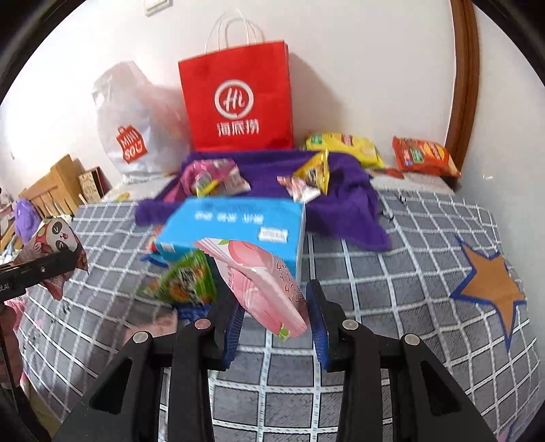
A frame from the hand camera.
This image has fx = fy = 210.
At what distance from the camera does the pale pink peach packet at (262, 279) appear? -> About 0.083 m
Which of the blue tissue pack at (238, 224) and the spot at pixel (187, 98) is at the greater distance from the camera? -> The spot at pixel (187, 98)
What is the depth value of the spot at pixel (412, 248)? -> About 0.233 m
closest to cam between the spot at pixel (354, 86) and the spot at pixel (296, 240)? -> The spot at pixel (296, 240)
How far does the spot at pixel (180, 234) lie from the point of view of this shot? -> About 0.205 m
